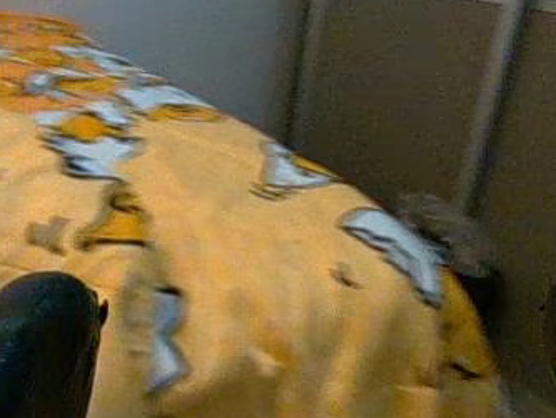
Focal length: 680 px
please estimate depth for the spot at column 538, row 4
Give it in cm. Spell it out. -> One hundred twenty-seven centimetres
Is the spot at column 2, row 271 located more distant from the camera compared to the spot at column 444, row 338? Return a boolean. -> False
Tell me the distance from the camera to the spot at column 106, row 131. Give it in cm. Spell it out. -> Seventy-six centimetres
Distance of the spot at column 513, row 22 from the lens? Give it in cm. Spell it out. -> One hundred thirty centimetres
